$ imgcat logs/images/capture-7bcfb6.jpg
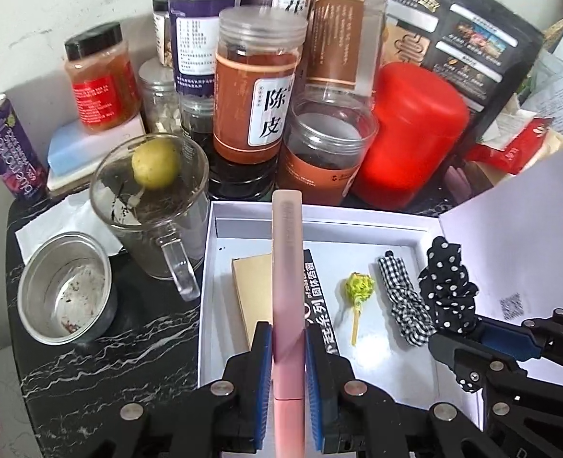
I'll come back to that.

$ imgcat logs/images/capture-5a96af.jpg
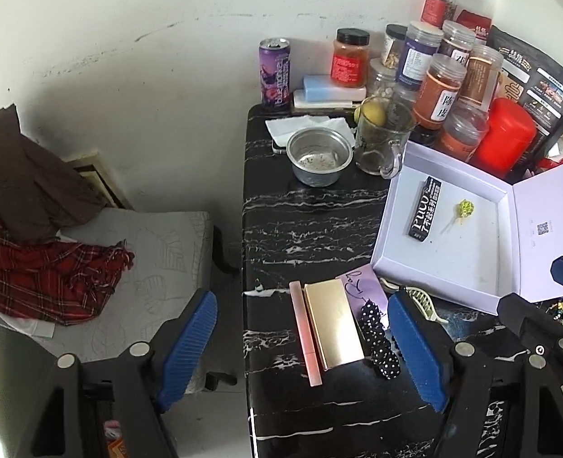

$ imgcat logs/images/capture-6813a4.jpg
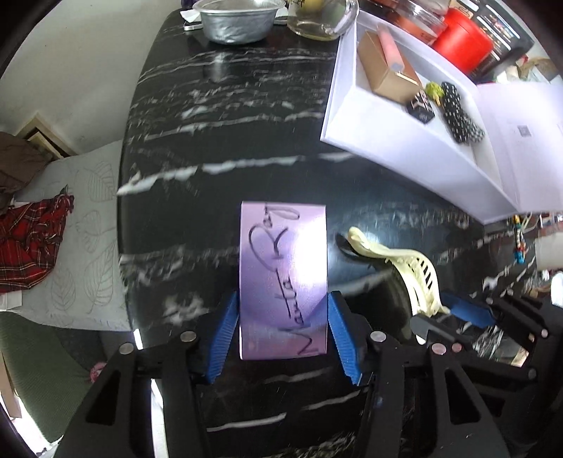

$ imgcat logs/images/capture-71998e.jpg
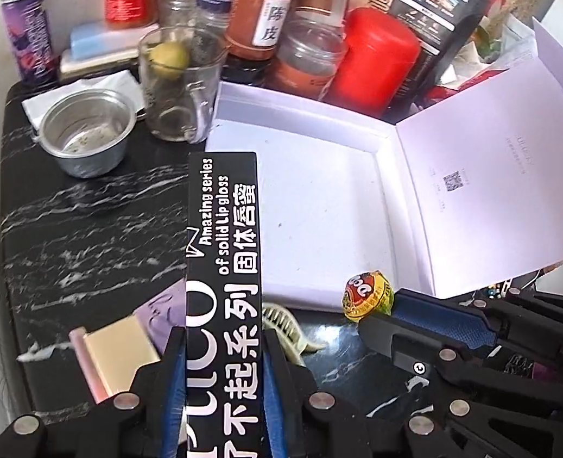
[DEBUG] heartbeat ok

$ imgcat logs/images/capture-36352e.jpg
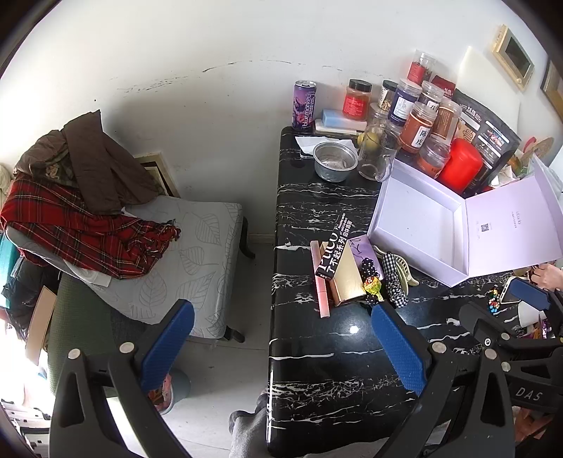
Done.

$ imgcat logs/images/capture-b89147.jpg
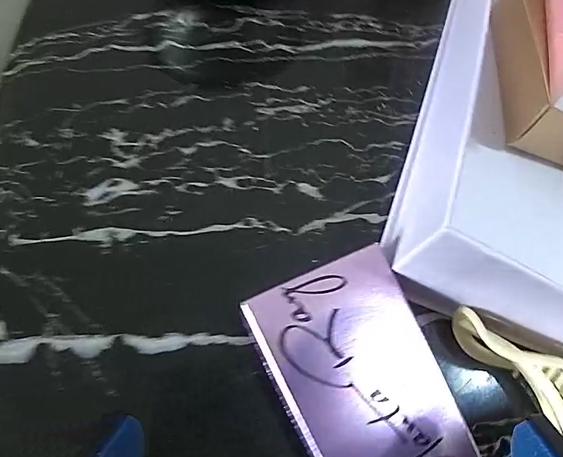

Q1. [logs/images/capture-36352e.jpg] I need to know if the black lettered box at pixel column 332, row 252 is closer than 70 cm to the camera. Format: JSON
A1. {"result": true}

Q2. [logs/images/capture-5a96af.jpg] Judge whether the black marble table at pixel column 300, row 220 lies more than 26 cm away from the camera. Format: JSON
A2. {"result": true}

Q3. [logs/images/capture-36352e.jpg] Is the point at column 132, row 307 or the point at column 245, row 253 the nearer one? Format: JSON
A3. {"result": "point at column 132, row 307"}

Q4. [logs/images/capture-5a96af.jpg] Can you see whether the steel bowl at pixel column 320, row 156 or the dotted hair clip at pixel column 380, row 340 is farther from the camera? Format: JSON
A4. {"result": "steel bowl"}

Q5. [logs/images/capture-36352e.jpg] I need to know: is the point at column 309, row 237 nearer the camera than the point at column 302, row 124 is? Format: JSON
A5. {"result": true}

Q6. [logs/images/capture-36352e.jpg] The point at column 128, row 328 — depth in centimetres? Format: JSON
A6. {"result_cm": 73.1}

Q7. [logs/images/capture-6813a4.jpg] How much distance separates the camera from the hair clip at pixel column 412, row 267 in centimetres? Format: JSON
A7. {"result_cm": 13.1}

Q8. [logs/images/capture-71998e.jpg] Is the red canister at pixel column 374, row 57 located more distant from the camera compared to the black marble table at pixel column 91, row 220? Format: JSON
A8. {"result": true}

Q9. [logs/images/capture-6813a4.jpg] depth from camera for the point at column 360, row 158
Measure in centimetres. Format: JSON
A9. {"result_cm": 15.7}

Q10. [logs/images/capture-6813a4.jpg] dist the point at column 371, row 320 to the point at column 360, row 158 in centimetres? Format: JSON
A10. {"result_cm": 12.4}

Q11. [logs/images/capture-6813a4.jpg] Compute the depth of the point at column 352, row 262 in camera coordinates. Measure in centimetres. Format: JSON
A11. {"result_cm": 14.1}

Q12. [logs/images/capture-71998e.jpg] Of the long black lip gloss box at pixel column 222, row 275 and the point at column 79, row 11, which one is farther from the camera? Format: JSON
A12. {"result": "point at column 79, row 11"}

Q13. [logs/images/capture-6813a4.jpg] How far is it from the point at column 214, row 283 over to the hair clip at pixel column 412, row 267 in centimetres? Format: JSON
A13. {"result_cm": 13.4}

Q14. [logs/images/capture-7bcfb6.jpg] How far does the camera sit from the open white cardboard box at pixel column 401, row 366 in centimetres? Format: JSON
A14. {"result_cm": 24.0}

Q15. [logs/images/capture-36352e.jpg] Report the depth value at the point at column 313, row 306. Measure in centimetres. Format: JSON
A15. {"result_cm": 33.1}

